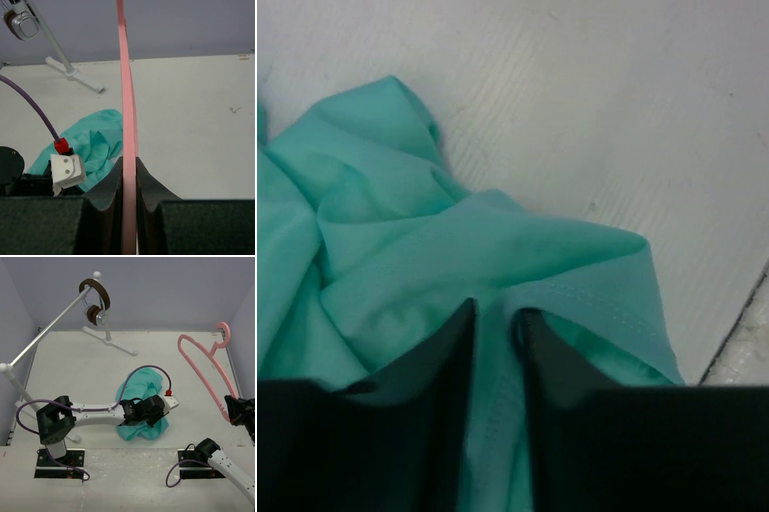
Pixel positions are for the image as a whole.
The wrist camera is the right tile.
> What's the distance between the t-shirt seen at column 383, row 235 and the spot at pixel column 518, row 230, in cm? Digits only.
5.6
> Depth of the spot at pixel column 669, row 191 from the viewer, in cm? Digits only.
21.3
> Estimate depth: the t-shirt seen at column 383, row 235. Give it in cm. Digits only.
16.7
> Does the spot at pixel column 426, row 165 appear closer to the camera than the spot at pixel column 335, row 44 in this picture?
yes
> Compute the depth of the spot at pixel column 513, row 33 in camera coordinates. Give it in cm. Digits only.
20.7
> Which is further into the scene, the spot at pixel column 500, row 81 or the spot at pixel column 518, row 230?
spot at pixel column 500, row 81
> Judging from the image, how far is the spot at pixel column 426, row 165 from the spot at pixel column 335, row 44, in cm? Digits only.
9.6
